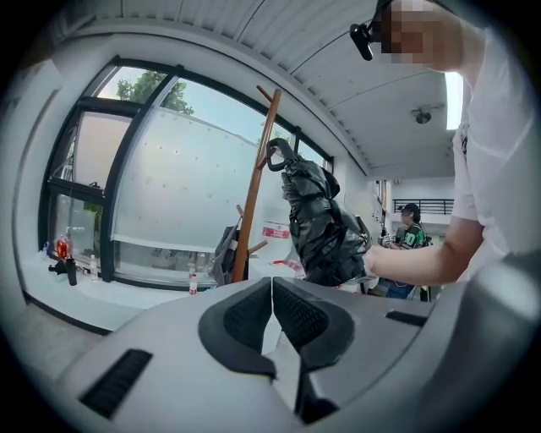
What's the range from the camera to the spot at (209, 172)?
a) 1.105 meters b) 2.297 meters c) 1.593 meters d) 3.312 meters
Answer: a)
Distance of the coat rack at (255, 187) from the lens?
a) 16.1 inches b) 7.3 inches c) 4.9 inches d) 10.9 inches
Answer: a)
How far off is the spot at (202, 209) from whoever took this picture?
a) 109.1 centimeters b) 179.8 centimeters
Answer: a)
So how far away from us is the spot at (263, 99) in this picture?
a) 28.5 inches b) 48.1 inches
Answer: b)
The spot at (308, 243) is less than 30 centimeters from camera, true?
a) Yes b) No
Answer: a)
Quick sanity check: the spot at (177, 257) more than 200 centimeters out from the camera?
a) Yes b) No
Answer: b)
